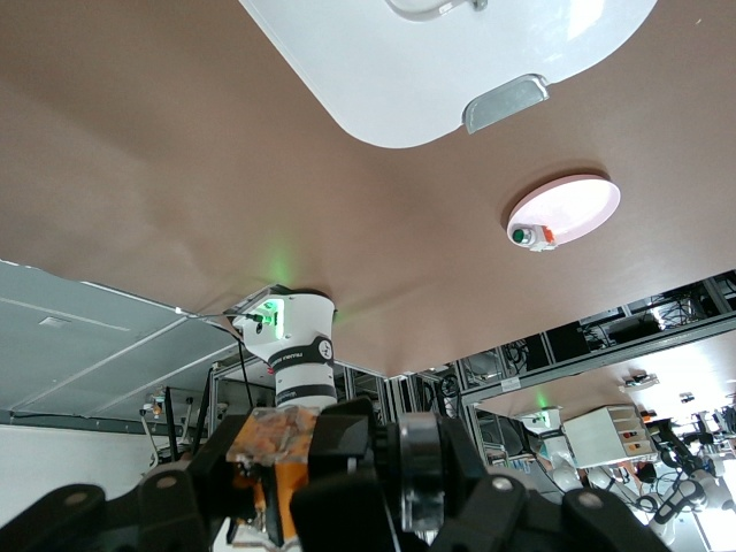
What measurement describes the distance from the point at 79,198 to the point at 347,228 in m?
0.371

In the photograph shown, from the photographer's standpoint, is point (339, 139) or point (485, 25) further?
point (339, 139)

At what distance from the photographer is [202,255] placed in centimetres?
72.9

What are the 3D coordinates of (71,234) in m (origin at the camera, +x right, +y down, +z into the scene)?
(-0.429, -0.067, 0.632)

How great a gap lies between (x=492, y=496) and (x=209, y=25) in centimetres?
45.3

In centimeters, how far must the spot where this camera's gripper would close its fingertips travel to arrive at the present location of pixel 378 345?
106.7

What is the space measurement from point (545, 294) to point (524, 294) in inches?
2.39

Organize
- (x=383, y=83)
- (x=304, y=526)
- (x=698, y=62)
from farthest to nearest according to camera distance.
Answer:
1. (x=698, y=62)
2. (x=383, y=83)
3. (x=304, y=526)

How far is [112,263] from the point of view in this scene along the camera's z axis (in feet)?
2.332

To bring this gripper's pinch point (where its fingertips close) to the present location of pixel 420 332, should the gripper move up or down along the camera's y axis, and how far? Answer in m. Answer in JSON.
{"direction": "down", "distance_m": 0.075}

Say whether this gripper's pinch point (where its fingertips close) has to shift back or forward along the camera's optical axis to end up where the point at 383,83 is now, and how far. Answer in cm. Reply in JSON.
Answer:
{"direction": "forward", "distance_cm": 14.9}

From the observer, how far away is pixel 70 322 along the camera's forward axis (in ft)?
8.359

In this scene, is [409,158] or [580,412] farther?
[580,412]

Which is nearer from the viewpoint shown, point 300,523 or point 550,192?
point 300,523

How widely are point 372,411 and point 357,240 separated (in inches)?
24.09

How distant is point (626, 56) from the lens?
504 millimetres

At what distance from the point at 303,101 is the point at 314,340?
476mm

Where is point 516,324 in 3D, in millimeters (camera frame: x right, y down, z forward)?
(403, 122, 1237)

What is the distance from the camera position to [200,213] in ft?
2.083

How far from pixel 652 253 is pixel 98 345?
3.067 m

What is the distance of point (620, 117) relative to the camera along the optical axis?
23.15 inches

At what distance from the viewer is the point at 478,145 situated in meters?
0.597

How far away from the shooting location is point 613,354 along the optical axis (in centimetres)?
202.0

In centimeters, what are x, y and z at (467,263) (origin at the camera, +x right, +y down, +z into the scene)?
(19.0, -3.4, 88.7)

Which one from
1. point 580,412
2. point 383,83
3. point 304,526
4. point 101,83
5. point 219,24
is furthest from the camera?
point 580,412

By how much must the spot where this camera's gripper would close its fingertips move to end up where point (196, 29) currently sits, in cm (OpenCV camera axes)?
(-15.2, -29.5, 24.4)

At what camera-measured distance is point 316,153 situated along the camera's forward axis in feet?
1.859
